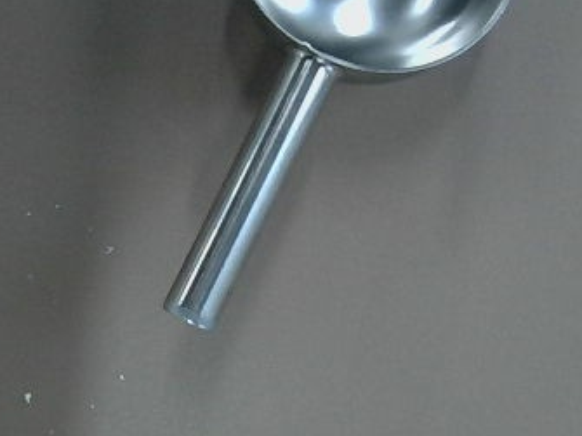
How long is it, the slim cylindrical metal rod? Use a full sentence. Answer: Physically, the slim cylindrical metal rod is about 0.09 m in length.
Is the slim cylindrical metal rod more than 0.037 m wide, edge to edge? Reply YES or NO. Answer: NO.
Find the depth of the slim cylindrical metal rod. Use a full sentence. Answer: Seen from the camera, the slim cylindrical metal rod lies at a depth of 0.26 m.
